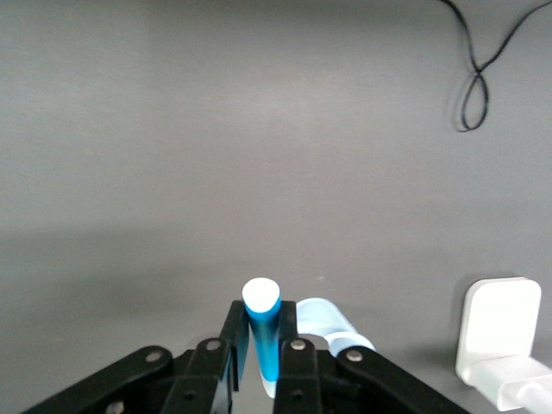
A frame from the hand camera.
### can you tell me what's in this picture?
a black gripper is holding a blue cylinder with a white end over a plain grey surface, with a light blue object behind the gripper, a white plug-like block at the right and a looped black cord at the top right.

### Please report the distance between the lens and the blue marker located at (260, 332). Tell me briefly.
Around 14.7 centimetres.

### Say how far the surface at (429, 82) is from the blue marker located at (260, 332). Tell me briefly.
approx 40.1 centimetres

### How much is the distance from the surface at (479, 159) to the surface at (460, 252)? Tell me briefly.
About 13.3 centimetres apart.

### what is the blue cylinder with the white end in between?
the black gripper fingers

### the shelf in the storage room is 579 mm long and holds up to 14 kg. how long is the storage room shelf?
579 mm

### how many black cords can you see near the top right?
there's one black cord.

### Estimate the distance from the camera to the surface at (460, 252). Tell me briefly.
I'd estimate 47.9 centimetres.

